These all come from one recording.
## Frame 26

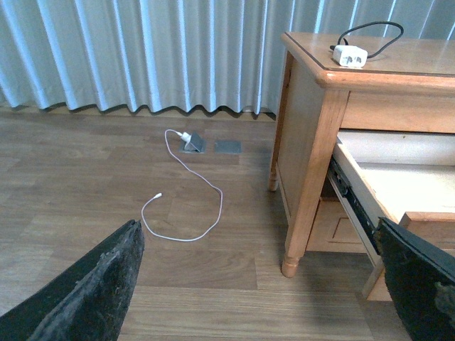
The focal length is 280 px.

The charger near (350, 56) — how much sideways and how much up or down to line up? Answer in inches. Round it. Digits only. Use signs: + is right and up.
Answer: [7, 0]
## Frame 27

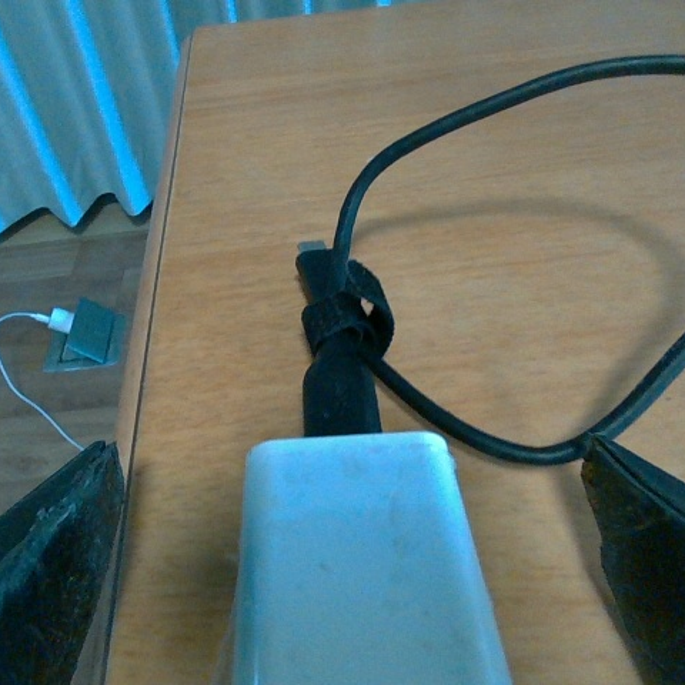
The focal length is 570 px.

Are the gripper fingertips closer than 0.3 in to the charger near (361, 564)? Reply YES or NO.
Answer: NO.
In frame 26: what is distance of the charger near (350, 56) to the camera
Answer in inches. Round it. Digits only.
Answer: 16
